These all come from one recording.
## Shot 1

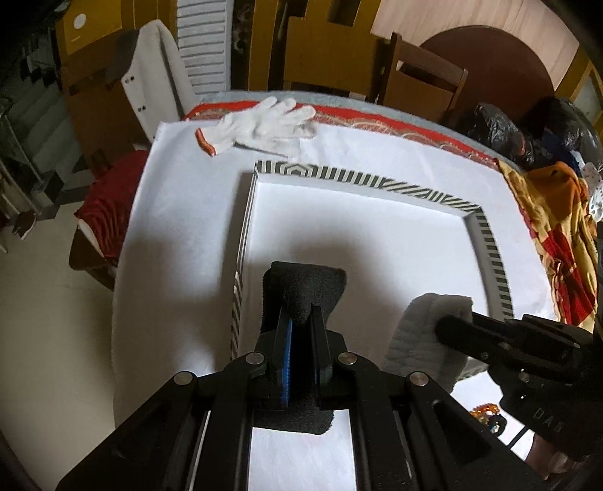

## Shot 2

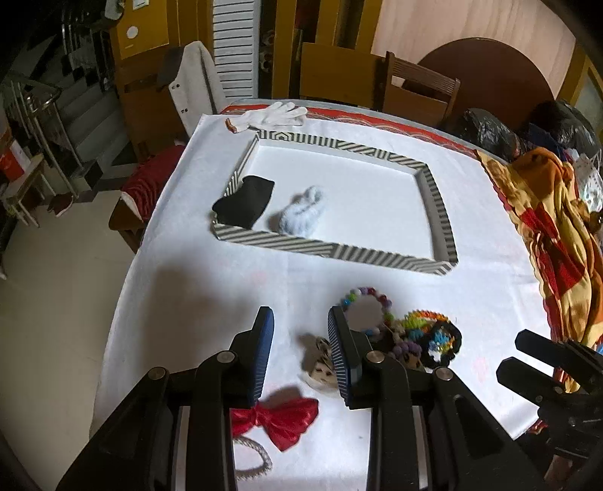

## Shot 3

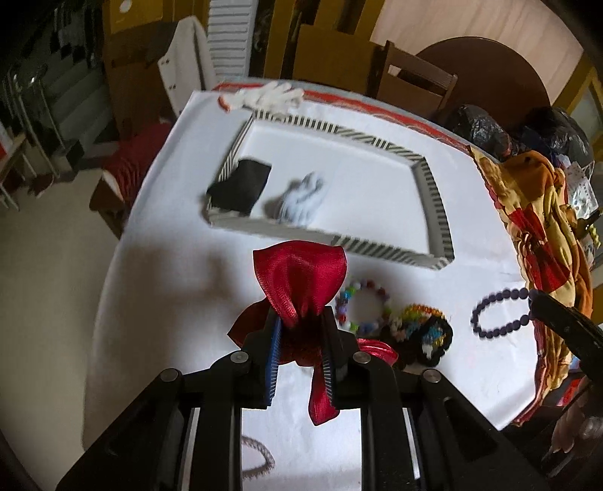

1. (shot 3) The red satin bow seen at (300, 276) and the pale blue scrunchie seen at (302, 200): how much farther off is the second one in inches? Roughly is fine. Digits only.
6
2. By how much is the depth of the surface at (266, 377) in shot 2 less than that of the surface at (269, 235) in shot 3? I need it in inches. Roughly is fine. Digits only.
2
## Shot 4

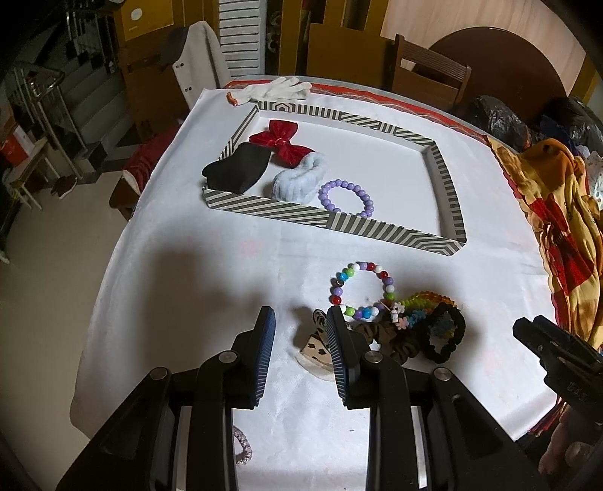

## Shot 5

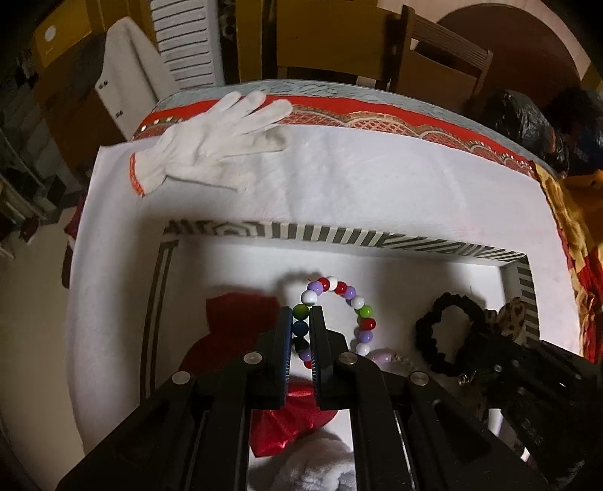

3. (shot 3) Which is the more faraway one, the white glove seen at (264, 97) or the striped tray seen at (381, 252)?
white glove
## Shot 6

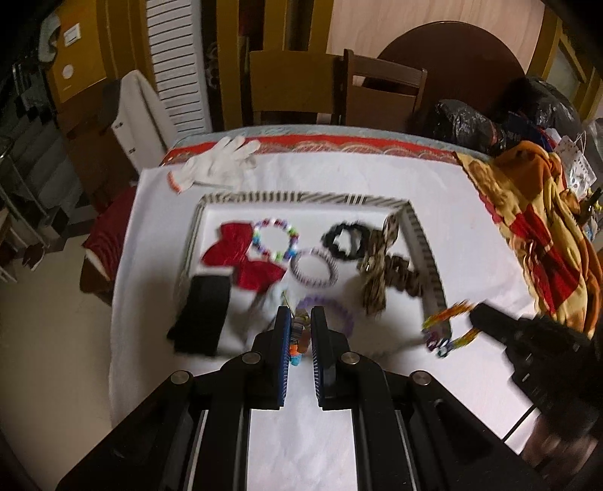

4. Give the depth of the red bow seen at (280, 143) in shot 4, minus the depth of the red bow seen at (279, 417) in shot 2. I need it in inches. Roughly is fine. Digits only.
5
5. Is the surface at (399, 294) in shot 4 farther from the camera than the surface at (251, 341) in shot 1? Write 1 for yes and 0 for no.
1
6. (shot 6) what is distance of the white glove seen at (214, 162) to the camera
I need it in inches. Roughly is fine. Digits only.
16
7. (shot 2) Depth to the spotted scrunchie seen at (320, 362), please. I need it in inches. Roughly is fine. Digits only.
8
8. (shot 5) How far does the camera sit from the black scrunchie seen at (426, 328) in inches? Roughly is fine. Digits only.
6
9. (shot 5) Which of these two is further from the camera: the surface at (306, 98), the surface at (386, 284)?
surface at (306, 98)
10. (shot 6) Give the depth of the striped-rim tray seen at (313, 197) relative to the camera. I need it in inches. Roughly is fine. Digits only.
13
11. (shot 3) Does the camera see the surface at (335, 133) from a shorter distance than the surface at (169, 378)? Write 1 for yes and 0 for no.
0
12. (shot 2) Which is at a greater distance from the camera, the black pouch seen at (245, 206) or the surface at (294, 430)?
black pouch seen at (245, 206)
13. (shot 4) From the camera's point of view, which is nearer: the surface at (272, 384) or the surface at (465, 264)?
surface at (272, 384)
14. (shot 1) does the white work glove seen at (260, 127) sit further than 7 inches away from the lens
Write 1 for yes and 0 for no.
1
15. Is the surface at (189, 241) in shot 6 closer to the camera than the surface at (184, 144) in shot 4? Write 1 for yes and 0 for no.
1
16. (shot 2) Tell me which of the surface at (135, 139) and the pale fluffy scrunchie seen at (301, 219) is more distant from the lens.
surface at (135, 139)
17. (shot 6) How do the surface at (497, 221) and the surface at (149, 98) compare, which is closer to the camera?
surface at (497, 221)
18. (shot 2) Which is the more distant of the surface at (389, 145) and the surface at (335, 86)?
surface at (335, 86)
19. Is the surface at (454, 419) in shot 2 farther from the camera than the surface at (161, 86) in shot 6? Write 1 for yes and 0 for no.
0
